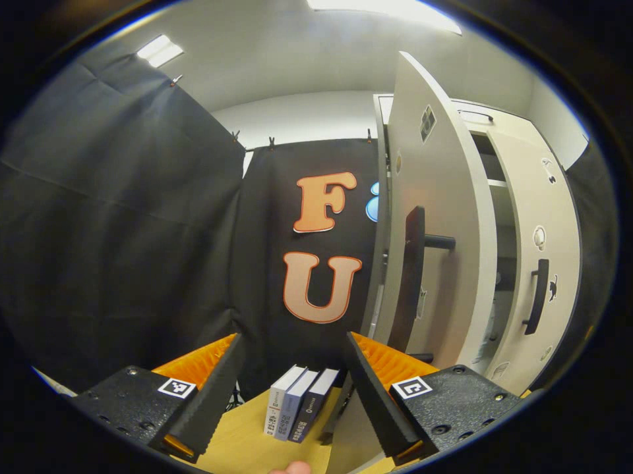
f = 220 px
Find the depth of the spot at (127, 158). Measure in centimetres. 35.1 cm
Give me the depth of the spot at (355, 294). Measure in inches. 28.1 in
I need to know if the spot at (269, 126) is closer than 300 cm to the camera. Yes
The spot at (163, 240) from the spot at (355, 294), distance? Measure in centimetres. 66.3 cm
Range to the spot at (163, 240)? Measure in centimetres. 50.2 cm
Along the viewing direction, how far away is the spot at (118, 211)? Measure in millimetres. 348 mm
